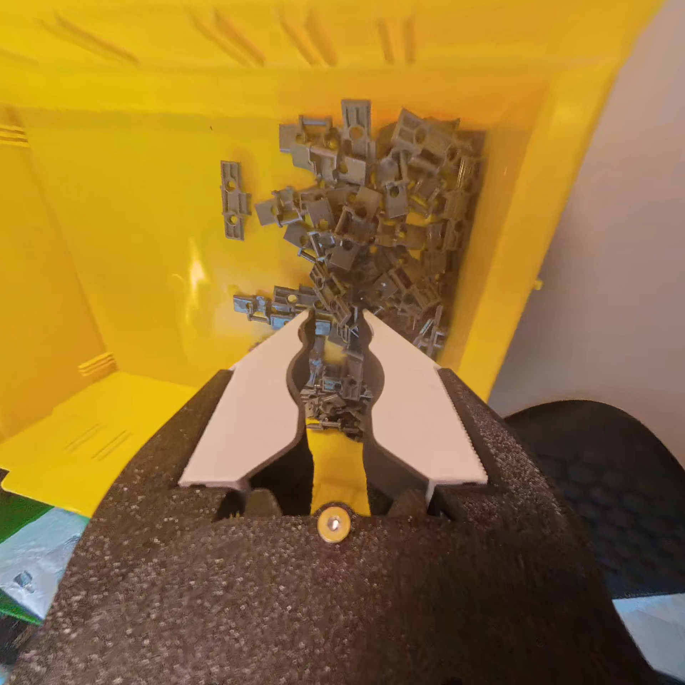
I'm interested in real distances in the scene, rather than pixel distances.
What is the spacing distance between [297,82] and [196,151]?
8.0 cm

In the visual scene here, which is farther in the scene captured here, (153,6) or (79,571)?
(153,6)

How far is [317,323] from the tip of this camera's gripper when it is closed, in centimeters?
2.6

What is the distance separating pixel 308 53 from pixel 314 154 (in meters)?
0.05

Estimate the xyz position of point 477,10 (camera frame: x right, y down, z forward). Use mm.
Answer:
(29, -72, 62)

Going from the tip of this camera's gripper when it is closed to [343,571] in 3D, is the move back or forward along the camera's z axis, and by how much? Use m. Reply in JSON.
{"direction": "back", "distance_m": 0.106}

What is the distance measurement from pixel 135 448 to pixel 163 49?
0.21 meters

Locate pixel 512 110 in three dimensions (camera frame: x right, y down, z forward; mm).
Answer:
(60, -81, 101)

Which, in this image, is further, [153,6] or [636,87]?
[636,87]

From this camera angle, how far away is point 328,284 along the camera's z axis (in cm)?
15.3

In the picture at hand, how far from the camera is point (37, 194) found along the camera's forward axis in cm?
18.1

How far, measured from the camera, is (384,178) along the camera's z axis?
13.2 cm

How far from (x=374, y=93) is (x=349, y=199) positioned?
4.2cm

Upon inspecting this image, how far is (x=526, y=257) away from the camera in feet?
0.32

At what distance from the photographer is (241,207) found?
15.6 centimetres

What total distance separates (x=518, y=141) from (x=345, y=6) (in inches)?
2.59

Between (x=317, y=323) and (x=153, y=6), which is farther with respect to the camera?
(x=317, y=323)

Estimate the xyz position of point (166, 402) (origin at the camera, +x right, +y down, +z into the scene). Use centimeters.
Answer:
(-13.8, 4.7, 22.5)

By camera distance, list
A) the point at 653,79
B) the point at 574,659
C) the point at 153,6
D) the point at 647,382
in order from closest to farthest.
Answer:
the point at 574,659
the point at 153,6
the point at 653,79
the point at 647,382

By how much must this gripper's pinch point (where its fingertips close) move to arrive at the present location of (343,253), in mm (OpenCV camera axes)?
(0, -30, -11)

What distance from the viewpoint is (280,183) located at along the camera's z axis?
5.90 inches

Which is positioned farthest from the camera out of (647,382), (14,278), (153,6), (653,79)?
(14,278)

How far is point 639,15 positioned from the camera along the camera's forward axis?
2.43 inches

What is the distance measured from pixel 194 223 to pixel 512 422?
0.754 feet

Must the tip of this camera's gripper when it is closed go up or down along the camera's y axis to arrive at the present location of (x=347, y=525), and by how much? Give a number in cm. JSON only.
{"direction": "down", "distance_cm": 4.7}

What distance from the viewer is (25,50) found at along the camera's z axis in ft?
0.32

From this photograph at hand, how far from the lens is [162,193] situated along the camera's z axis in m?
0.17
